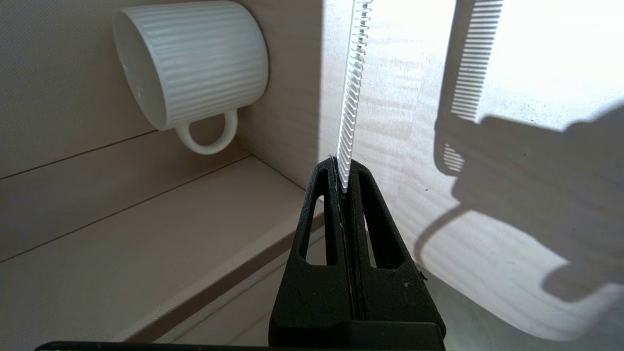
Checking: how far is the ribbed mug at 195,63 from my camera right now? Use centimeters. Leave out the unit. 23.3
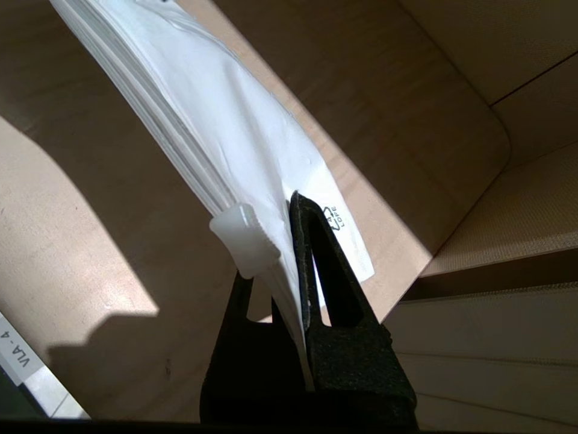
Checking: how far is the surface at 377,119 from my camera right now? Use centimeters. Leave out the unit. 28.8
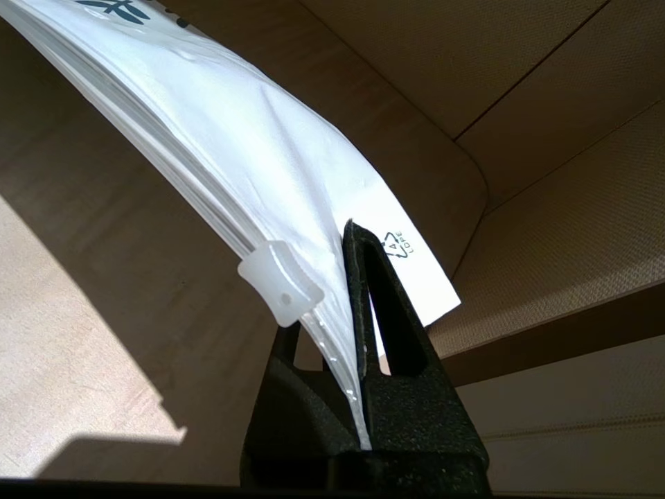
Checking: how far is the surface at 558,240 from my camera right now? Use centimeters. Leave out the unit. 19.5
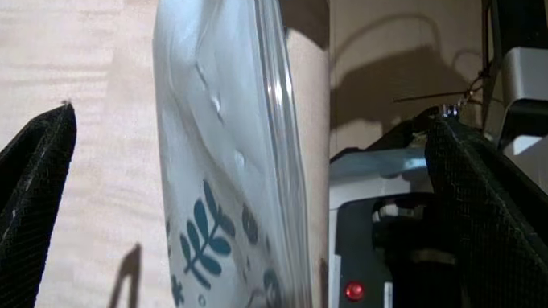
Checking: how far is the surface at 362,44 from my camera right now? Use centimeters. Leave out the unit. 118.8
